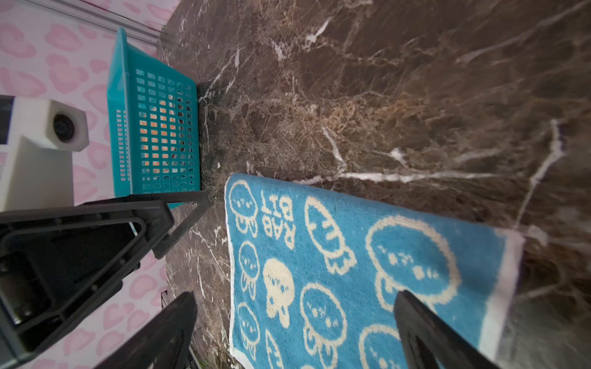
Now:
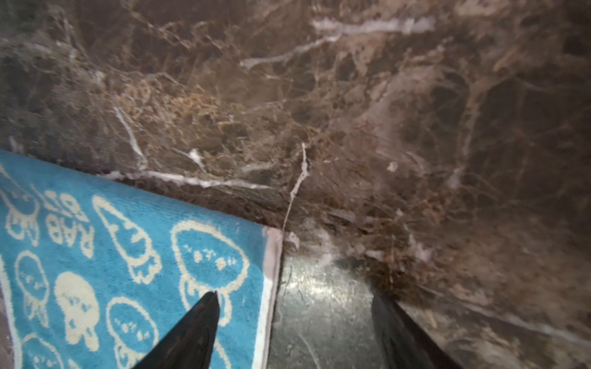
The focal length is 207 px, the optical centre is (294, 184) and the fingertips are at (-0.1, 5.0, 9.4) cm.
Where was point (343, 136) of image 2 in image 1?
out of view
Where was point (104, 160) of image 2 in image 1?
[309, 168]
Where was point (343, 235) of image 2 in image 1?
out of view
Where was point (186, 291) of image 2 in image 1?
[383, 287]
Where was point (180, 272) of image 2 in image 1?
[376, 269]
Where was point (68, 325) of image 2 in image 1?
[268, 301]
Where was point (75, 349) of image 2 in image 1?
[272, 322]
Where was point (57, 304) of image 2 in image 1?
[263, 283]
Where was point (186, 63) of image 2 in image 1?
[392, 77]
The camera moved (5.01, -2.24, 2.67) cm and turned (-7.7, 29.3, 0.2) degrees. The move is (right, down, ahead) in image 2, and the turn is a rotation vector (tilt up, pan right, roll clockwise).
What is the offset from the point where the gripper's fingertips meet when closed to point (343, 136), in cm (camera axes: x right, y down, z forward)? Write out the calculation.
Same point in image 1: out of view, so can't triangulate
Depth by eye ~ 9.4 cm
Right of the camera ~ 2.2 cm
Down from the camera ~ -2.0 cm
From the fingertips = (right, down, depth) - fingertips = (2.2, -2.0, 9.4) - (-0.1, 5.0, 9.4) = (2.3, -7.0, 0.0) cm
Between the fingers? no
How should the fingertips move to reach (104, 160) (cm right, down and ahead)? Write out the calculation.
Same point in image 1: (309, 168)
Lens distortion: small
Corrected for the turn = (309, 168) rotated by (7.7, -29.3, -0.2) degrees = (196, 136)
Parallax in x = 196 - 104 = 92 px
Pixels from centre = 196 - 294 = -98 px
Depth = (focal length * move right - pixels from centre * move ahead) / parallax = (207 * 5.01 - (-98) * 2.67) / 92 = (1037.07 - (-261.66)) / 92 = 1298.73 / 92 = 14.1 cm
Right of the camera = (x - centre x) * depth / focal length = (104 - 294) * 14.1 / 207 = -12.9 cm
Down from the camera = (y - centre y) * depth / focal length = (160 - 184) * 14.1 / 207 = -1.6 cm
From the fingertips = (right, down, depth) - fingertips = (-12.9, -1.6, 14.1) - (-0.1, 5.0, 9.4) = (-12.8, -6.6, 4.7) cm
Between the fingers? no
